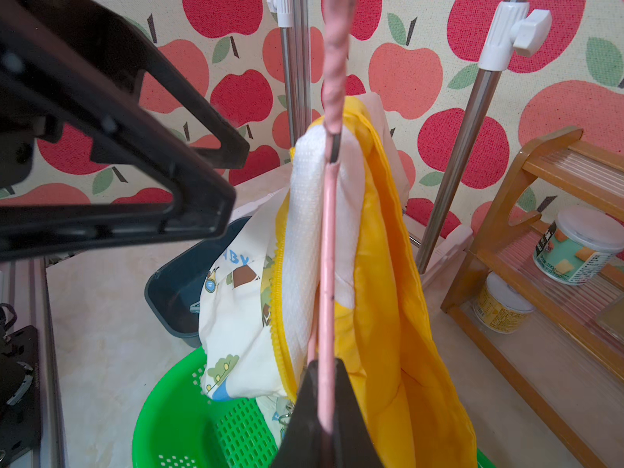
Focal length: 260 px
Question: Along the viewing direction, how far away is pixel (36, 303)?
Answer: approximately 514 mm

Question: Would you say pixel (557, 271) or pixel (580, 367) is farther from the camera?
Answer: pixel (580, 367)

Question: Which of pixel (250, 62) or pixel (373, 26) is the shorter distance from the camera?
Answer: pixel (373, 26)

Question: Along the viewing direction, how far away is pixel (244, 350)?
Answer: approximately 228 mm

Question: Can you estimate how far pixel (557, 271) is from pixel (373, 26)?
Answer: approximately 550 mm

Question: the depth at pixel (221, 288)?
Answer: approximately 258 mm

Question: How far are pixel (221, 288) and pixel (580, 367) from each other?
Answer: approximately 543 mm

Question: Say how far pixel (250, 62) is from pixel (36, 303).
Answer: approximately 648 mm

